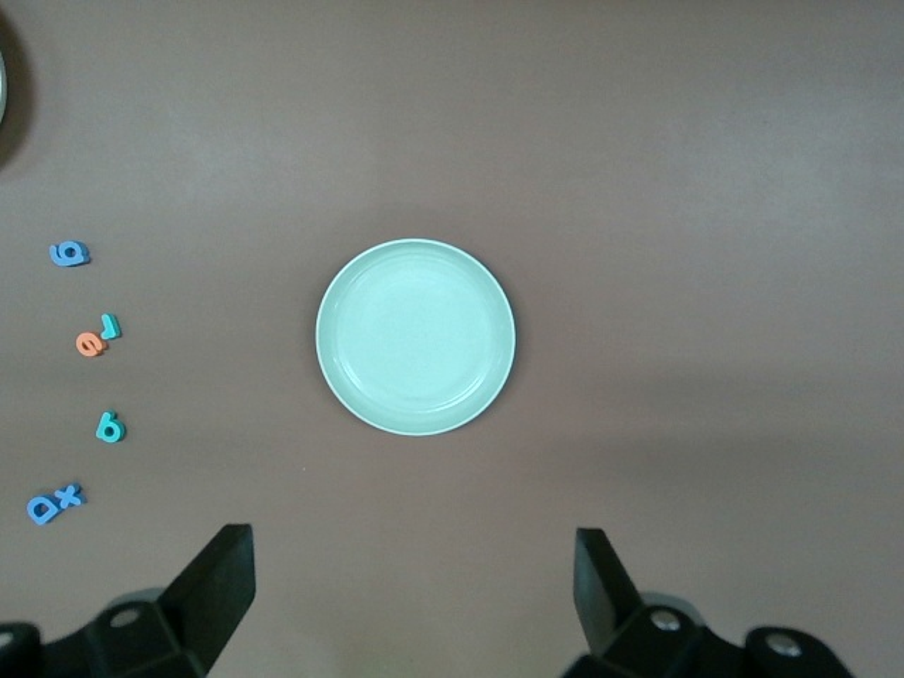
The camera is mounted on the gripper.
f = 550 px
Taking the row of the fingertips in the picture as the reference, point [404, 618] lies below it.
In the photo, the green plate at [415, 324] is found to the left of the gripper.
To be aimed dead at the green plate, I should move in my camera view up.
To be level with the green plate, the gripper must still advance 40.5 centimeters.
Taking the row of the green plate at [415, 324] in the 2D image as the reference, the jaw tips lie below it.
